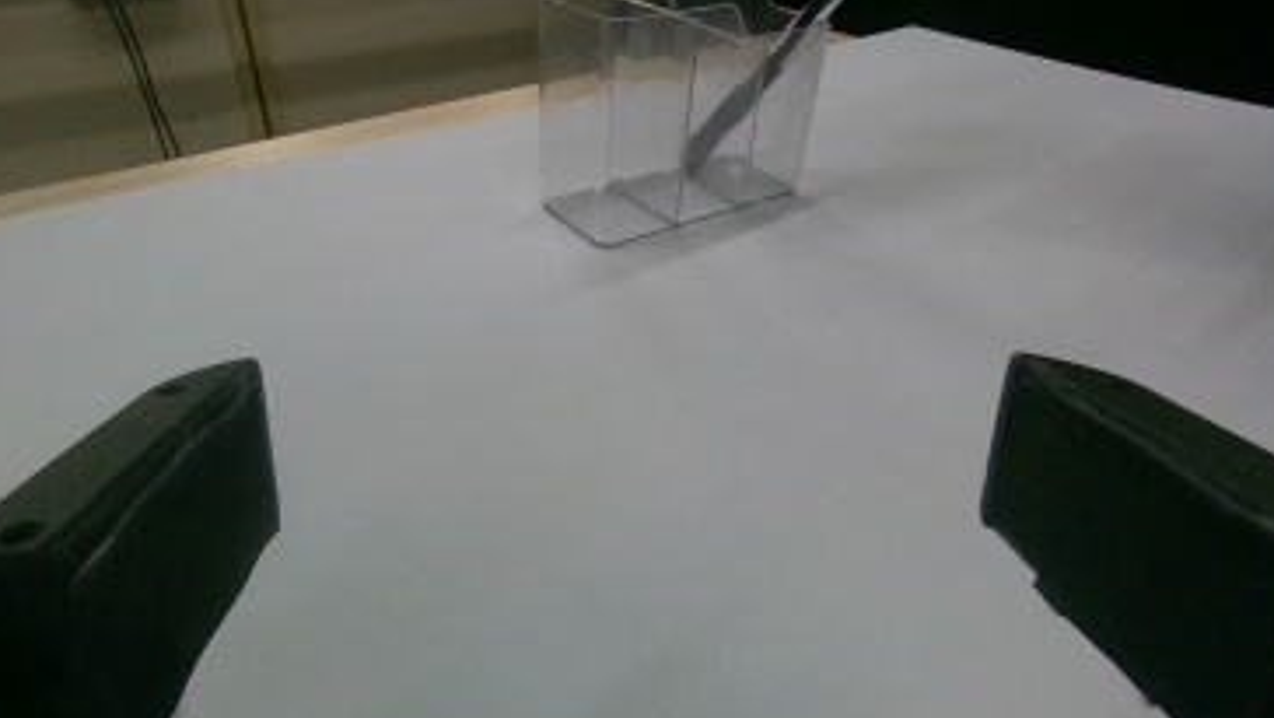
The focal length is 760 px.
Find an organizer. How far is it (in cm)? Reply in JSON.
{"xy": [659, 43], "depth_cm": 29.9}
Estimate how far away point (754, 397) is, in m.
0.262
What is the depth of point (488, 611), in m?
0.193
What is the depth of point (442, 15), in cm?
153.2
